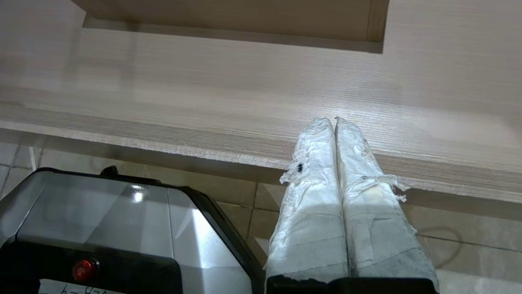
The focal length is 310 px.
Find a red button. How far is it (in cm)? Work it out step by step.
Pixel: (85, 269)
Edges: (72, 270), (96, 270)
Apparent size = 96 - 72 = 24 px
Real size ~ 3.1 cm
Distance from the camera = focal length * real size / apparent size = 310 * 3.1 / 24 = 40.0 cm
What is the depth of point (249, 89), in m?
0.408
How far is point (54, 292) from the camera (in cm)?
40.3
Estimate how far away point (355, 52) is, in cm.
40.1
